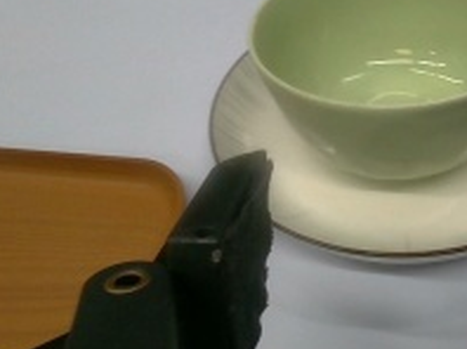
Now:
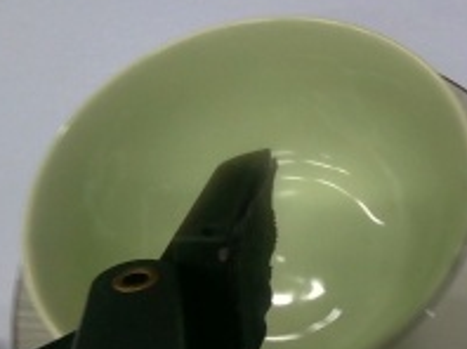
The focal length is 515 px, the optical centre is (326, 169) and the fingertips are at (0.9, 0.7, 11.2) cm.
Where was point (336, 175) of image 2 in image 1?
[438, 71]
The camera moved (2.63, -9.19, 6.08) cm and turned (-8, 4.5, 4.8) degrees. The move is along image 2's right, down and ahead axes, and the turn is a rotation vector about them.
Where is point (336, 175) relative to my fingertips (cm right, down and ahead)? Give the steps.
Match in image 1: (438, 71)
Lens distortion: small
Corrected for the turn = (438, 71) rotated by (8, -4.5, -4.8) degrees = (388, -12)
Shift in y = -12 - 175 = -187 px
Pixels from centre = -12 - 169 = -181 px
Depth = (focal length × move down - pixels from centre × move ahead) / shift = (515 × (-9.19) - (-181) × 6.08) / (-187) = (-4732.85 - (-1100.48)) / (-187) = -3632.37 / (-187) = 19.4 cm
Right of the camera = (x - centre x) × depth / focal length = (336 - 326) × 19.4 / 515 = 0.4 cm
Down from the camera = (y - centre y) × depth / focal length = (175 - 169) × 19.4 / 515 = 0.2 cm
From the fingertips = (right, down, depth) - fingertips = (0.4, 0.2, 19.4) - (0.9, 0.7, 11.2) = (-0.5, -0.5, 8.2) cm
Between the fingers? no
